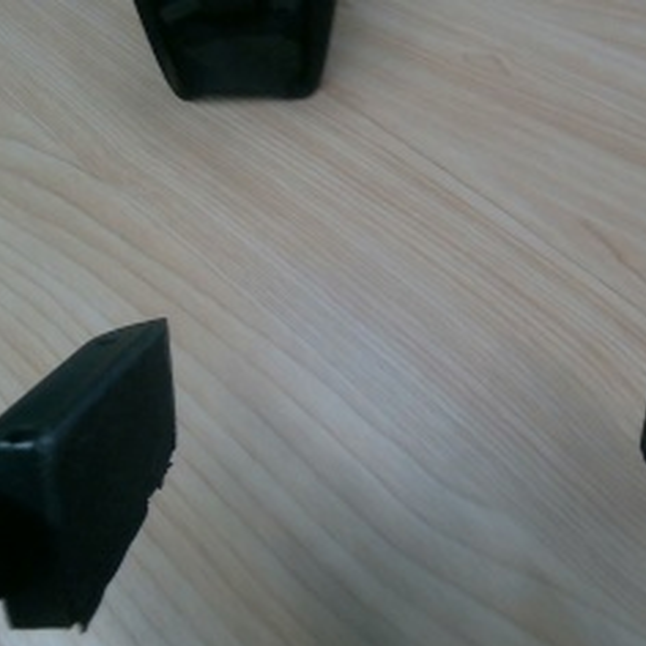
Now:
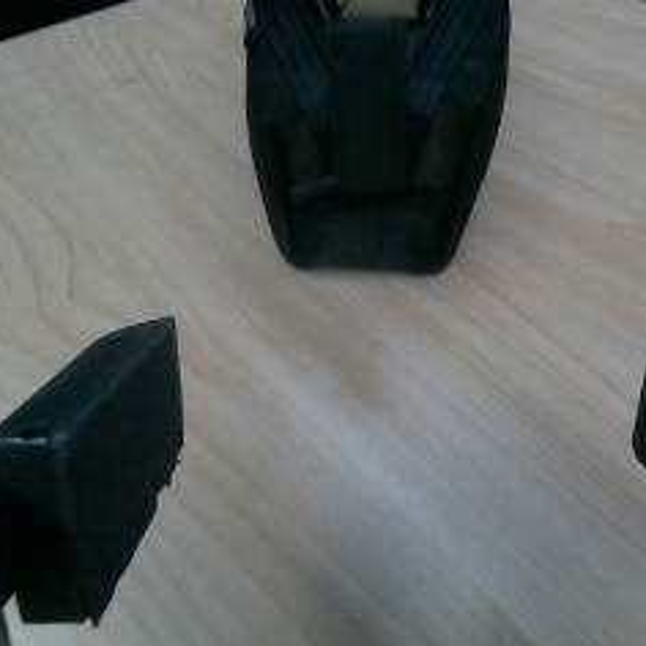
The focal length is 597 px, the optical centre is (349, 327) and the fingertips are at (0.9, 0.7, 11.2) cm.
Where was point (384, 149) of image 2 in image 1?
out of view
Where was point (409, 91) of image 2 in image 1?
out of view
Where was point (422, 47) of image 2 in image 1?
out of view
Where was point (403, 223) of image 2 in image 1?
[269, 50]
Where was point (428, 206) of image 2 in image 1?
[286, 29]
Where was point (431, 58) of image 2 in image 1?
out of view
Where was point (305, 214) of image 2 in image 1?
[182, 42]
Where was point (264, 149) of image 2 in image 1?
out of view
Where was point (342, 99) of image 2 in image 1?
out of view
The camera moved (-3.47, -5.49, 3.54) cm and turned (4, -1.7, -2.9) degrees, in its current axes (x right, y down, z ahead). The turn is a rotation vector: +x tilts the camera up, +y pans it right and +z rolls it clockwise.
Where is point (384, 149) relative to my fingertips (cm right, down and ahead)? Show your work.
Match in image 1: out of view, so can't triangulate
Depth ≈ 16.0 cm
Right of the camera = (x − centre x) × depth ÷ focal length = (384 − 349) × 16.0 ÷ 597 = 0.9 cm
Down from the camera = (y − centre y) × depth ÷ focal length = (149 − 327) × 16.0 ÷ 597 = -4.8 cm
From the fingertips = (right, down, depth) − fingertips = (0.9, -4.8, 16.0) − (0.9, 0.7, 11.2) = (0.0, -5.5, 4.8) cm
Is that point where the fingertips would close? no
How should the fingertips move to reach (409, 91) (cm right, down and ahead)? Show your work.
Match in image 1: out of view, so can't triangulate
Depth ≈ 15.6 cm
Right of the camera = (x − centre x) × depth ÷ focal length = (409 − 349) × 15.6 ÷ 597 = 1.6 cm
Down from the camera = (y − centre y) × depth ÷ focal length = (91 − 327) × 15.6 ÷ 597 = -6.2 cm
From the fingertips = (right, down, depth) − fingertips = (1.6, -6.2, 15.6) − (0.9, 0.7, 11.2) = (0.7, -6.9, 4.4) cm
Is that point where the fingertips would close? no
